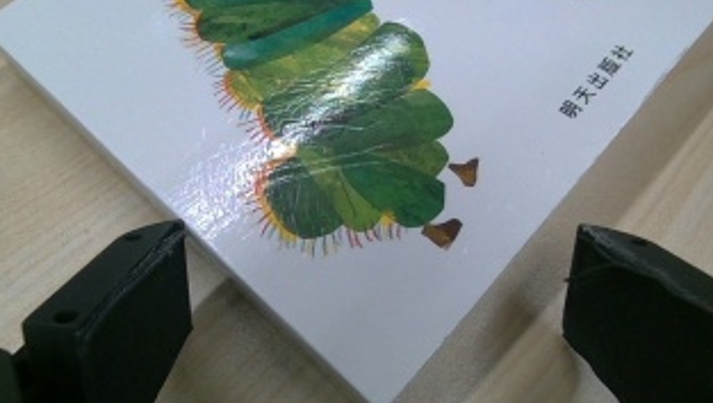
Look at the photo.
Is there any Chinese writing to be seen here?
Yes, there is.
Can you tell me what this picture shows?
A white book with a green caterpillar illustration lies on a pale wood-grain surface between two black gripper fingers.
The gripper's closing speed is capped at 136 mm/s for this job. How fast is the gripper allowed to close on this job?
It may close at up to 136 mm/s.
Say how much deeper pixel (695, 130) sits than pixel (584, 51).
about 2.6 cm
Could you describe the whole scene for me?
A glossy white book cover fills much of the view, with part of a green caterpillar with brown feet and reddish-yellow bristles, plus a short line of black Chinese characters. It rests on a light wood-grain surface, and light glares off the cover. Two black gripper fingers reach in from the lower left and lower right.
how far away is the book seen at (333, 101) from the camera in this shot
about 9.8 cm
